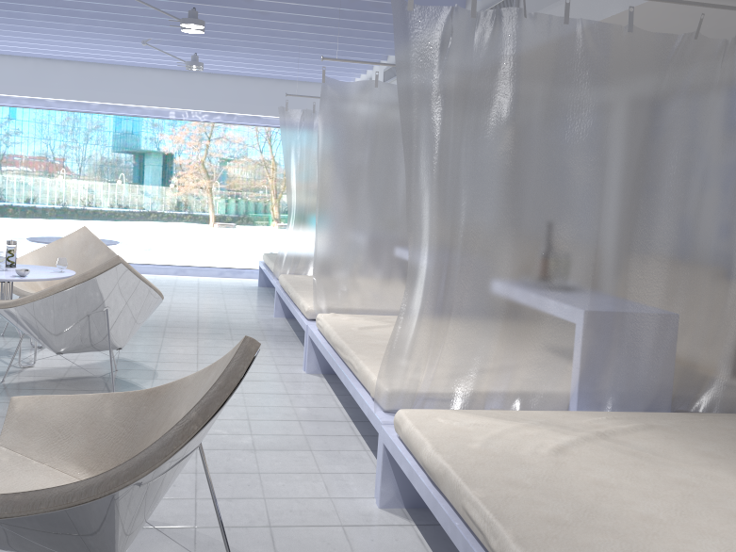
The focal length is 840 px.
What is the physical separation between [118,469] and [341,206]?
3545 millimetres

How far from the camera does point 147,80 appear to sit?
382 inches

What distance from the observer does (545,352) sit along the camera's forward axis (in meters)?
3.26

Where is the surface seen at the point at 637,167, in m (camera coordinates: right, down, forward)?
(1.06, -0.43, 3.28)

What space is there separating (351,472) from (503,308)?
96 cm

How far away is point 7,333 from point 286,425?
280 centimetres

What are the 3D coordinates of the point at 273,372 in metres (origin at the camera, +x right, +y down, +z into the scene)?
(-0.59, 0.60, 5.24)

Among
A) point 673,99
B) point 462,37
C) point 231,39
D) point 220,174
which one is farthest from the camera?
point 220,174

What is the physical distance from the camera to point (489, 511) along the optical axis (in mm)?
2077

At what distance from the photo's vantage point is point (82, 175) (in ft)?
37.3

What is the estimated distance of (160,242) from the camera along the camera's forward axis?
11665 mm

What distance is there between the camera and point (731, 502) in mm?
2242

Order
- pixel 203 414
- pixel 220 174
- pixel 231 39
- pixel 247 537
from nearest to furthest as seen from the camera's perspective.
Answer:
1. pixel 203 414
2. pixel 247 537
3. pixel 231 39
4. pixel 220 174

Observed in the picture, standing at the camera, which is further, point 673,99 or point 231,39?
point 231,39

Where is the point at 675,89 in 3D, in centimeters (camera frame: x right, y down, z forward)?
(120, -73, 326)

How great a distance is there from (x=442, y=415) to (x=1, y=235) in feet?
32.4

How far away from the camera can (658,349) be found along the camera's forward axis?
11.0 ft

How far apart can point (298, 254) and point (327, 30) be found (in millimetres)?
1962

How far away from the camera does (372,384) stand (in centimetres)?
345

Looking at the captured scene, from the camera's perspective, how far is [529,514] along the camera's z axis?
207 centimetres

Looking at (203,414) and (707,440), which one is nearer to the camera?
(203,414)

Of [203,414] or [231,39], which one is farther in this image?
[231,39]

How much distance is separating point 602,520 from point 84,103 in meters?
8.99
